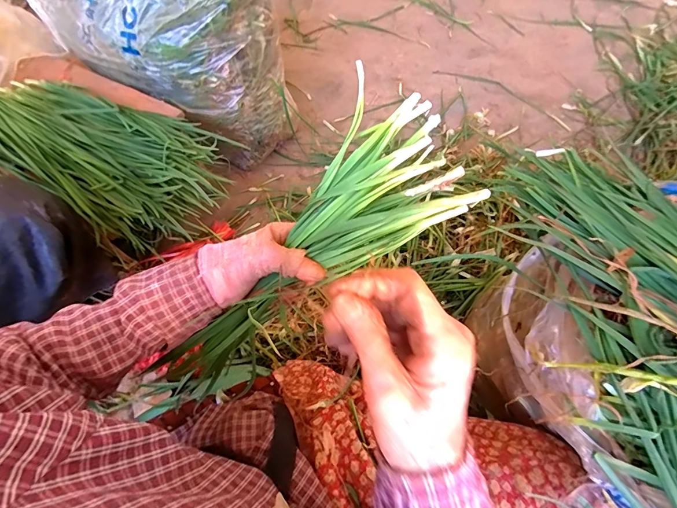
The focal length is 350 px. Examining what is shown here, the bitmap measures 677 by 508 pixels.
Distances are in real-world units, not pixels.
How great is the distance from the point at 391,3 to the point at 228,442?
1.59 meters

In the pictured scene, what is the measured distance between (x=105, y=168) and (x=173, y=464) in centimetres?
57.5

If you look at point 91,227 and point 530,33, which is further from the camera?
point 530,33

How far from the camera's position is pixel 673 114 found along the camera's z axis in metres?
1.03

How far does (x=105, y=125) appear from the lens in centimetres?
69.1

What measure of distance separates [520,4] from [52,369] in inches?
69.80

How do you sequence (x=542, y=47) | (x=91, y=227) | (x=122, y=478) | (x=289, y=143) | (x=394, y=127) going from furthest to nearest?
(x=542, y=47), (x=289, y=143), (x=91, y=227), (x=394, y=127), (x=122, y=478)

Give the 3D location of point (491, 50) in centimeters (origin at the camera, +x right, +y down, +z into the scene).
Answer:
(53.9, -71.6, 124.7)

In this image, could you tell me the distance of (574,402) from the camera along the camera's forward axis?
333 millimetres

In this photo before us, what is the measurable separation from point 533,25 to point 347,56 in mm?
702

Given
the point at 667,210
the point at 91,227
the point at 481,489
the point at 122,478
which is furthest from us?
the point at 91,227

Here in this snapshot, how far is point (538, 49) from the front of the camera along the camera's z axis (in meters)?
1.24

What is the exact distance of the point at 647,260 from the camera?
361 millimetres

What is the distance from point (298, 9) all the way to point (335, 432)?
61.96 inches

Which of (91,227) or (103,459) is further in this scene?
(91,227)

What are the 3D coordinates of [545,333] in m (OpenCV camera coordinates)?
(0.222, 0.085, 0.379)

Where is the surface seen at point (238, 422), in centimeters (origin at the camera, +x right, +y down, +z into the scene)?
(-11.8, 19.8, 41.5)

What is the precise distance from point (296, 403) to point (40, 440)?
313 millimetres

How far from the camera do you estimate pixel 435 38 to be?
1291mm

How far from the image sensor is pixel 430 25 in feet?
4.33

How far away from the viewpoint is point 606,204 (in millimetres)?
418

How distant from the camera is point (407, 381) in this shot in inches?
7.26

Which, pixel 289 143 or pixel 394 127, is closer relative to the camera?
pixel 394 127
